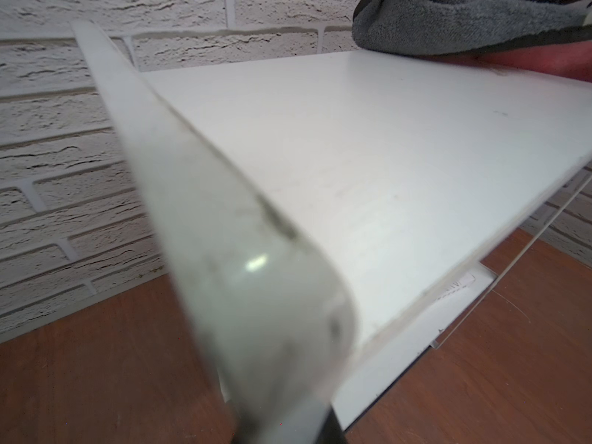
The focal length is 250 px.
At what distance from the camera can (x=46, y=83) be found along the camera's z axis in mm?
274

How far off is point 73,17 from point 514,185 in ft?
1.330

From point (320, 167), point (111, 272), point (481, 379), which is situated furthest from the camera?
point (111, 272)

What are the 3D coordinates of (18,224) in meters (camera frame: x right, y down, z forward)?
(-0.376, 0.002, 0.326)

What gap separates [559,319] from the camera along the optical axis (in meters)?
0.457

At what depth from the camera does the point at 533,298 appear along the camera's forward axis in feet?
1.592

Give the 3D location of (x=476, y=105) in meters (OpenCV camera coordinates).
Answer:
(0.085, -0.052, 0.121)

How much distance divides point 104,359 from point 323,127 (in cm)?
45.1

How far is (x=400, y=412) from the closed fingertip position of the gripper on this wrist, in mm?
336

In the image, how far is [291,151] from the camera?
7.7 centimetres

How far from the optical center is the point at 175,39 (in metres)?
0.321

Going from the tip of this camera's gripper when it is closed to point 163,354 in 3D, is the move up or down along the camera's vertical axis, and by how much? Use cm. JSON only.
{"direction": "down", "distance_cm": 13.4}

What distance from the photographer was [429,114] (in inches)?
4.30

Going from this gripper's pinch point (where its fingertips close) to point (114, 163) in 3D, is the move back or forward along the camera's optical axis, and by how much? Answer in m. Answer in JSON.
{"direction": "forward", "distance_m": 0.259}

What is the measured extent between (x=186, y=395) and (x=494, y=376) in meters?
0.451

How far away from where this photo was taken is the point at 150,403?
32.0 cm

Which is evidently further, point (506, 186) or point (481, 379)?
point (481, 379)

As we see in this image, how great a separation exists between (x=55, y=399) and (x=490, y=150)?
511 mm

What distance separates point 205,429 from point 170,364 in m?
0.100

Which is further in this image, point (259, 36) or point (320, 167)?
point (259, 36)

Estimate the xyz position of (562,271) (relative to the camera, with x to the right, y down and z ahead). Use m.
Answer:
(0.566, 0.098, 0.540)

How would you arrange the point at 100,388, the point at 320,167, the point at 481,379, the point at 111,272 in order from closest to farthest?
the point at 320,167
the point at 100,388
the point at 481,379
the point at 111,272

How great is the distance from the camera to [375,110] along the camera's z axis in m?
0.110

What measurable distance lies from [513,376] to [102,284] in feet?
2.262

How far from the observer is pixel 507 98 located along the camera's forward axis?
0.433 feet

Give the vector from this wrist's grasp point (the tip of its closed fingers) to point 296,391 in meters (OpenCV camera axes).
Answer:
(0.002, -0.018, -0.042)

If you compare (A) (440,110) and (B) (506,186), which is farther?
(A) (440,110)
